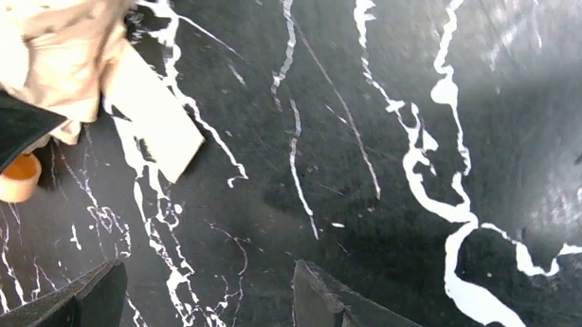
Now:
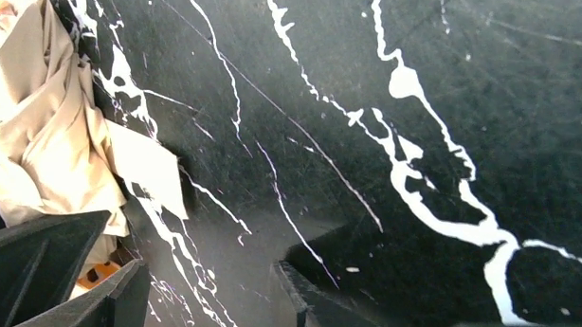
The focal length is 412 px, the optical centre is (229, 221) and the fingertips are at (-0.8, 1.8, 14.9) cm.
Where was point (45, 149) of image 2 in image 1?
[59, 44]
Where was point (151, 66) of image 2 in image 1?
out of view
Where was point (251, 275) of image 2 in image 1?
[228, 216]
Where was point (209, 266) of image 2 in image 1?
[178, 201]
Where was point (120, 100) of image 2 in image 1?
[141, 15]
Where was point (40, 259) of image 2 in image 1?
out of view
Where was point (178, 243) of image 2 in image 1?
[149, 172]
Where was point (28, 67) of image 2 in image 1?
out of view
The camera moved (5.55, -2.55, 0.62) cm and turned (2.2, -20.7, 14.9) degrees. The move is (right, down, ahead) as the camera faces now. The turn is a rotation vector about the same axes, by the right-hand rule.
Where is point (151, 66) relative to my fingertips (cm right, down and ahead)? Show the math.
Same point in image 1: out of view, so can't triangulate
Depth by eye ≈ 15.7 cm
Right of the camera = (x - centre x) * depth / focal length = (151 - 229) * 15.7 / 412 = -3.0 cm
Down from the camera = (y - centre y) * depth / focal length = (66 - 221) * 15.7 / 412 = -5.9 cm
Offset = (right, down, depth) - fingertips = (-3.0, -5.9, 15.7) - (-0.8, 1.8, 14.9) = (-2.2, -7.7, 0.8) cm
Between the fingers? no
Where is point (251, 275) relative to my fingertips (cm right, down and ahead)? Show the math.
Same point in image 1: (228, 216)
Lens distortion: small
Without the rotation = (228, 216) rotated by (-2.2, 20.7, -14.9) degrees = (383, 212)
Shift in x = 383 - 251 = 132 px
Pixels from centre = 383 - 229 = 154 px
Depth = (focal length * move right - pixels from centre * move ahead) / shift = (412 * 5.55 - 154 * 0.62) / 132 = (2286.6 - 95.48) / 132 = 2191.12 / 132 = 16.6 cm
Right of the camera = (x - centre x) * depth / focal length = (251 - 229) * 16.6 / 412 = 0.9 cm
Down from the camera = (y - centre y) * depth / focal length = (275 - 221) * 16.6 / 412 = 2.2 cm
Offset = (right, down, depth) - fingertips = (0.9, 2.2, 16.6) - (-0.8, 1.8, 14.9) = (1.7, 0.4, 1.7) cm
Between the fingers? maybe
